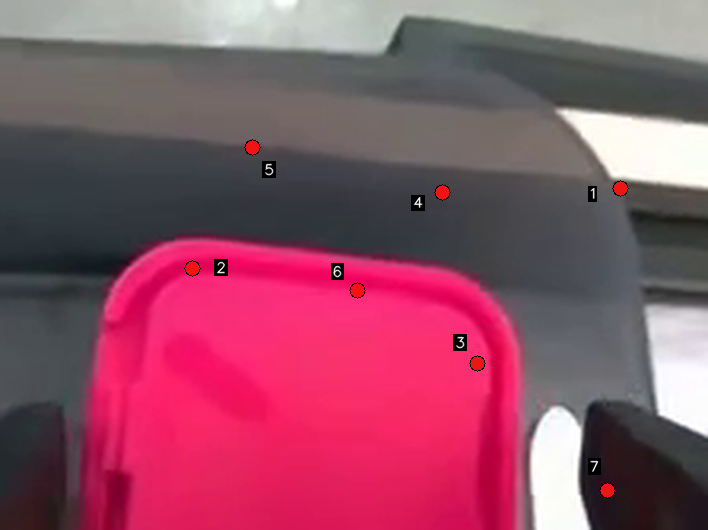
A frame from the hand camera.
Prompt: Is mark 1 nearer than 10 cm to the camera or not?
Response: no

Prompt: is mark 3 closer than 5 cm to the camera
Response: no

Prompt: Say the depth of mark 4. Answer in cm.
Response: approximately 19.5 cm

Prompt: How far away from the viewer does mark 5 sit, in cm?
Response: approximately 18.5 cm

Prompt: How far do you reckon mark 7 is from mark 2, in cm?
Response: approximately 4.7 cm

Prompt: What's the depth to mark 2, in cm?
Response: approximately 10.6 cm

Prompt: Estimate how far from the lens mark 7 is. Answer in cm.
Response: approximately 10.3 cm

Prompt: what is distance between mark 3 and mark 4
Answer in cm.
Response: approximately 8.8 cm

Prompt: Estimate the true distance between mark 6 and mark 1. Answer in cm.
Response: approximately 11.1 cm

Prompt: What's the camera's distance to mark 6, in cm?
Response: approximately 10.9 cm

